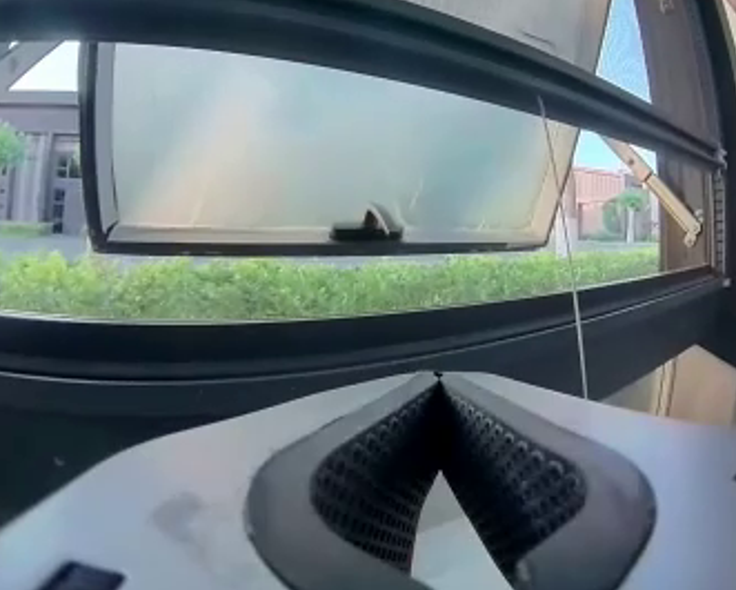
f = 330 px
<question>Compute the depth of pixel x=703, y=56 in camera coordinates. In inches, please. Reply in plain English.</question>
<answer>The camera sees pixel x=703, y=56 at a depth of 10 in.</answer>
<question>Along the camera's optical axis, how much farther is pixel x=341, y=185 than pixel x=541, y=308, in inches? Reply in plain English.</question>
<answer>The distance from the camera to pixel x=341, y=185 minus the distance to pixel x=541, y=308 comes out to 11 in.</answer>
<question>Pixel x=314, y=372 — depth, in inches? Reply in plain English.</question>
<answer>Pixel x=314, y=372 sits 6 in from the camera.</answer>
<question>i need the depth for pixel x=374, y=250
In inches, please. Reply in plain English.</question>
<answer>Pixel x=374, y=250 appears at a camera distance of 21 in.</answer>
